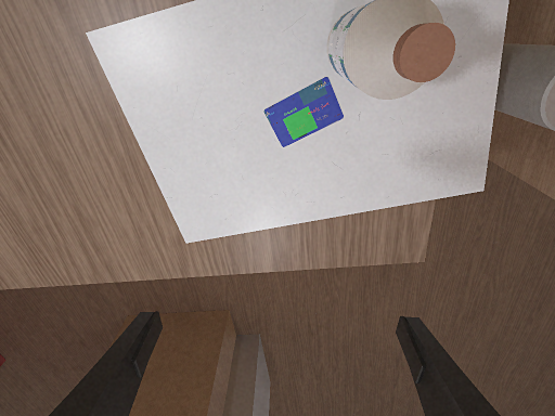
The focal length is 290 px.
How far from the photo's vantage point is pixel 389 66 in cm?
19.0

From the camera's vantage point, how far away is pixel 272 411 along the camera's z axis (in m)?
2.133

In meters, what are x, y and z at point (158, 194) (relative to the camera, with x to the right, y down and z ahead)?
(-0.173, -0.020, 0.430)

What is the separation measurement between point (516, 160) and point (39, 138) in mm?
944

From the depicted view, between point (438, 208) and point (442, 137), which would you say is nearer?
point (442, 137)

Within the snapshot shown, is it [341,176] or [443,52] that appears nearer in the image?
[443,52]

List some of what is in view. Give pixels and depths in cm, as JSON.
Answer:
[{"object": "card", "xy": [305, 112], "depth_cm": 36.4}, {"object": "bottle", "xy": [381, 41], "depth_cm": 19.0}]

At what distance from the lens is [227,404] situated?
138.4 centimetres

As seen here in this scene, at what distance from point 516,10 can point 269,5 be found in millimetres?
698

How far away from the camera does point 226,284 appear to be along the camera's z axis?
1.510 m

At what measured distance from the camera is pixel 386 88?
212 millimetres

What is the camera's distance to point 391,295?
151.7 cm

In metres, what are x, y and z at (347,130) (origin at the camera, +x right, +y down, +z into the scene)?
(0.089, -0.099, 0.375)

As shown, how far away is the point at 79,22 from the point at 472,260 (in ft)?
5.320

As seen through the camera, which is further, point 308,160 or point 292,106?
point 308,160

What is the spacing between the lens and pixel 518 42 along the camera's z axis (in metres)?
0.670

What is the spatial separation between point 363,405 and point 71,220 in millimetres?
2301

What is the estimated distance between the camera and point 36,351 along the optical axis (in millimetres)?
1846
